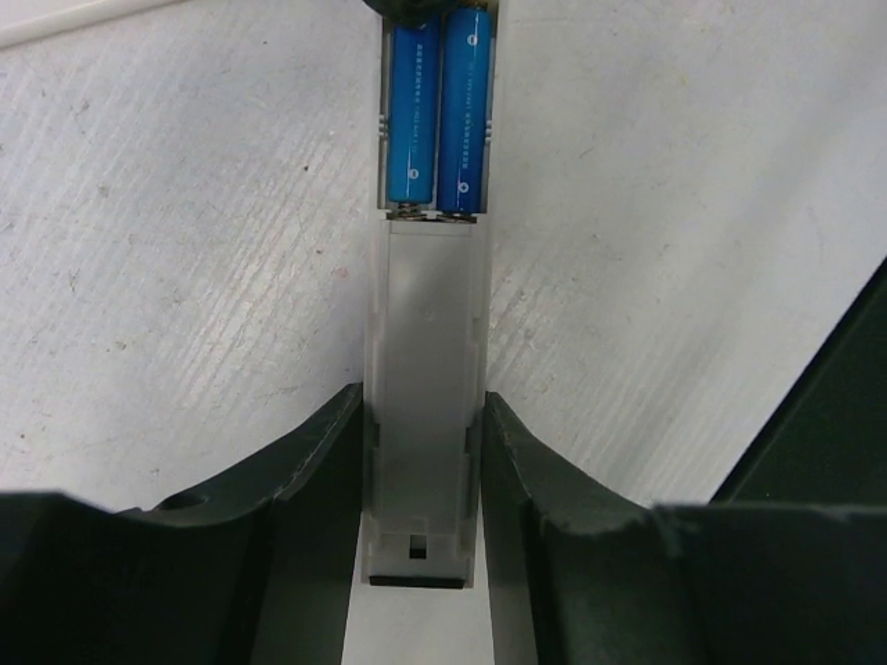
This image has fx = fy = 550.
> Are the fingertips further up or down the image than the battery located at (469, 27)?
down
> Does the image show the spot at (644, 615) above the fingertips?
no
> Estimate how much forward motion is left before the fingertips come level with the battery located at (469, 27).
4 cm
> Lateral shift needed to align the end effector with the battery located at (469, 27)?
right: 1 cm
